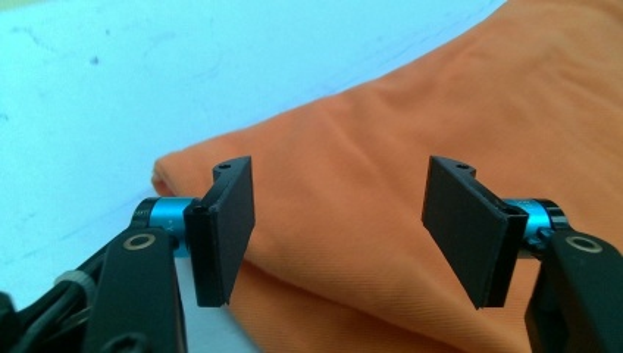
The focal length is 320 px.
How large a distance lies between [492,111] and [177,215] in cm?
18.6

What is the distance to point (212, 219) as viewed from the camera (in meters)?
0.071

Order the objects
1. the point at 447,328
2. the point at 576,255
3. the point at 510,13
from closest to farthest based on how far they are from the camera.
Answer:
the point at 576,255, the point at 447,328, the point at 510,13

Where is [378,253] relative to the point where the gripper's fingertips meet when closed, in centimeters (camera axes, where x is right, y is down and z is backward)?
(1.7, 2.3, -1.3)

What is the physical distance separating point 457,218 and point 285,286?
71 millimetres

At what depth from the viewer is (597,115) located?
198mm

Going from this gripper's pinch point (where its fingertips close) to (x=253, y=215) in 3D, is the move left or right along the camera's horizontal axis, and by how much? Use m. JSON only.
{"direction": "left", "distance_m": 0.029}

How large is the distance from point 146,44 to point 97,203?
0.125 meters

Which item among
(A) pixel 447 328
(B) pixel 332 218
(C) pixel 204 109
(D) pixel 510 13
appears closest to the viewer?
(A) pixel 447 328

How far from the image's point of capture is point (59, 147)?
0.525 ft

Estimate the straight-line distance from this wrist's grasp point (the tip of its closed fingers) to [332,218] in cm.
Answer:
2.4

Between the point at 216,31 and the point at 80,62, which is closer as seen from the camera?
the point at 80,62

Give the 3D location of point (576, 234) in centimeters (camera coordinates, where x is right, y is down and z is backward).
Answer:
(5.7, 1.3, -6.9)

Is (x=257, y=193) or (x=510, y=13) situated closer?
(x=257, y=193)

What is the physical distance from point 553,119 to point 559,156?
0.030 metres

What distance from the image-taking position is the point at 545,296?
67 millimetres

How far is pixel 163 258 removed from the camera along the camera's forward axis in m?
0.063

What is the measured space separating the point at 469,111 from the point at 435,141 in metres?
0.035

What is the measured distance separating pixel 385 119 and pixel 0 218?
0.188 metres

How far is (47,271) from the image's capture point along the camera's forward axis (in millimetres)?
125

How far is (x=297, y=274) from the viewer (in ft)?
0.399

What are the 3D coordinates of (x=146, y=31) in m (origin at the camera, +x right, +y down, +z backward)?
(-0.117, -0.102, -0.224)

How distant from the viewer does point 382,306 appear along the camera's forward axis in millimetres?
117

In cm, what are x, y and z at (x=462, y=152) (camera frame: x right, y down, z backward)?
(8.1, -1.3, -17.1)

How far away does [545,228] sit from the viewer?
2.91 inches

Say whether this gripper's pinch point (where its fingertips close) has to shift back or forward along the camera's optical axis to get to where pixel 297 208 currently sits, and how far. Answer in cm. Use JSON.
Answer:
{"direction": "forward", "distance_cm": 2.4}

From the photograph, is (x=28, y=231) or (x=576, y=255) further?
(x=28, y=231)
